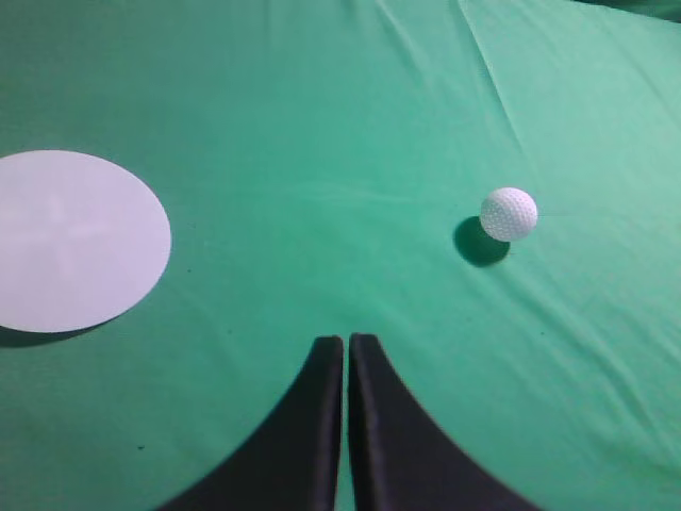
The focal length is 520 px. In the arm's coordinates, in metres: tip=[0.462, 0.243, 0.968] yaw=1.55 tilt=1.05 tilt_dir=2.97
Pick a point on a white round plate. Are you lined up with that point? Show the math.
White round plate: at (86, 229)
Going straight down, the gripper lands: below the picture
Error right in the picture ≈ -0.114 m
Error up in the picture ≈ 0.141 m
Picture right, in the arm's axes = (cos(yaw), sin(yaw)) = (cos(1.55), sin(1.55)) = (0.021, 1.000)
Picture up, in the arm's axes = (-sin(yaw), cos(yaw)) = (-1.000, 0.021)
Move = error right × picture right + error up × picture up = -0.114 × (0.021, 1.000) + 0.141 × (-1.000, 0.021) = (-0.143, -0.111) m
New position = tip + move = (0.462, 0.243) + (-0.143, -0.111) = (0.319, 0.132) m
Distance to move = √((-0.143)² + (-0.111)²) = 0.181 m
Lined up (within 0.02 m)? 0.181 ≥ 0.02, so no
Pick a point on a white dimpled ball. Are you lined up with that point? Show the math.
White dimpled ball: at (509, 213)
Going straight down, the gripper lands: below the picture
Error right in the picture ≈ 0.152 m
Error up in the picture ≈ 0.191 m
Picture right, in the arm's axes = (cos(yaw), sin(yaw)) = (cos(1.55), sin(1.55)) = (0.021, 1.000)
Picture up, in the arm's axes = (-sin(yaw), cos(yaw)) = (-1.000, 0.021)
Move = error right × picture right + error up × picture up = 0.152 × (0.021, 1.000) + 0.191 × (-1.000, 0.021) = (-0.188, 0.156) m
New position = tip + move = (0.462, 0.243) + (-0.188, 0.156) = (0.274, 0.399) m
Distance to move = √((-0.188)² + 0.156²) = 0.244 m
Lined up (within 0.02 m)? 0.244 ≥ 0.02, so no
